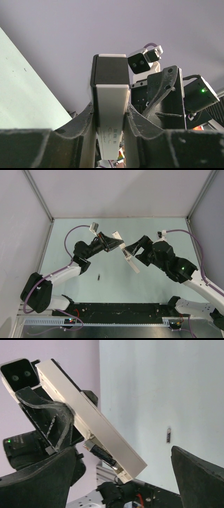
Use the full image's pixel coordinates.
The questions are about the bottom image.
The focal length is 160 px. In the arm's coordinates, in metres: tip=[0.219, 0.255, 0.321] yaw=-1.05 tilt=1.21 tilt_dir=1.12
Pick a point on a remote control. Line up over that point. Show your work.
Remote control: at (92, 429)
Going straight down, the gripper lands at: (127, 450)
Gap right in the image ≈ -0.021 m
Gap up in the image ≈ 0.019 m
Image right, in the arm's axes = (cos(yaw), sin(yaw)) = (cos(-1.05), sin(-1.05)) = (0.498, -0.867)
Image up, in the arm's axes = (-sin(yaw), cos(yaw)) = (0.867, 0.498)
Move = gap right × image right + gap up × image up = -0.021 × (0.498, -0.867) + 0.019 × (0.867, 0.498) = (0.006, 0.028) m
Goal = tip + move = (0.219, 0.255) + (0.006, 0.028) = (0.225, 0.283) m
Length of the move = √(0.006² + 0.028²) = 0.029 m
Already lined up (within 0.02 m)? 0.029 ≥ 0.02, so no
